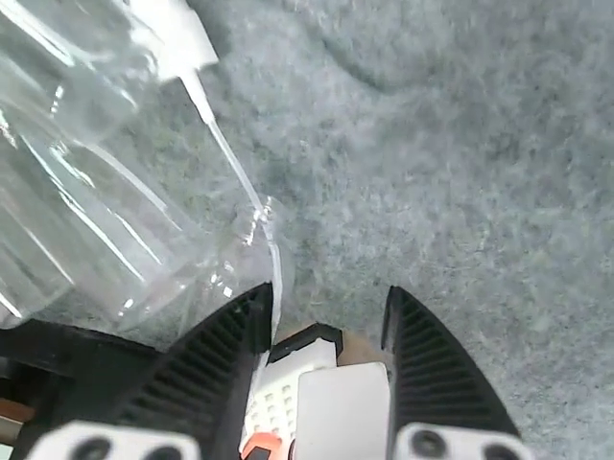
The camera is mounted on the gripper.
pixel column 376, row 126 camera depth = 167 millimeters.
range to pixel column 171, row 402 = 87 millimeters.
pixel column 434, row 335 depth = 108 millimeters.
